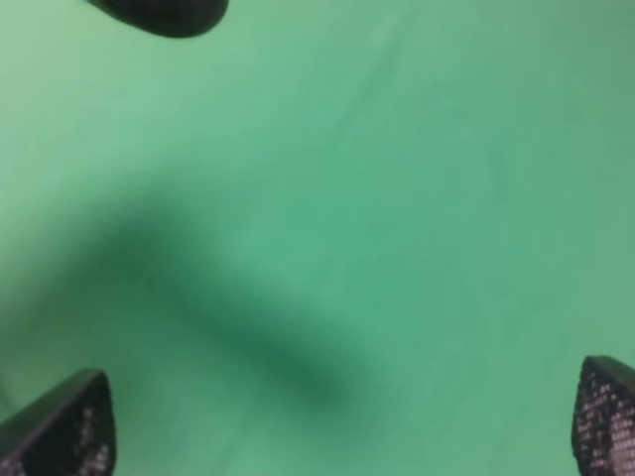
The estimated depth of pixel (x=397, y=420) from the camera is 35.1 centimeters.
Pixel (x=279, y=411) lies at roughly 35.0 centimeters from the camera.
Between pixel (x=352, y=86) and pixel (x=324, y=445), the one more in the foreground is pixel (x=324, y=445).
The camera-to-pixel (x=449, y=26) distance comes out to 48.1 centimeters.
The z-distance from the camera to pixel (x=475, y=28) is 48.1 centimeters.
